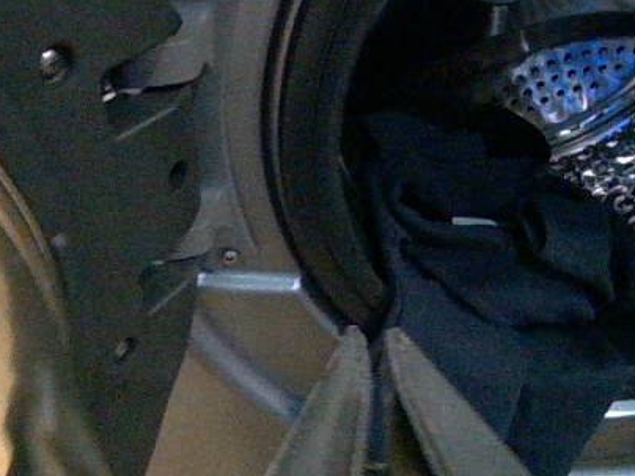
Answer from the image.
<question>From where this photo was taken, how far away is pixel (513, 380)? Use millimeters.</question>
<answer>I'd estimate 362 millimeters.</answer>
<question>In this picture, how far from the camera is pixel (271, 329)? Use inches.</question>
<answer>13 inches or so.</answer>
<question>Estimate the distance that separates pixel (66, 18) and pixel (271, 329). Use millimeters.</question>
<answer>~208 millimeters</answer>
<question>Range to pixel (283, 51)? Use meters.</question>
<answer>Depth: 0.25 meters.</answer>
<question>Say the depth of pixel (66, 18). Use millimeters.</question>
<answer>I'd say 169 millimeters.</answer>
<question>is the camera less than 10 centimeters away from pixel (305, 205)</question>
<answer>No</answer>
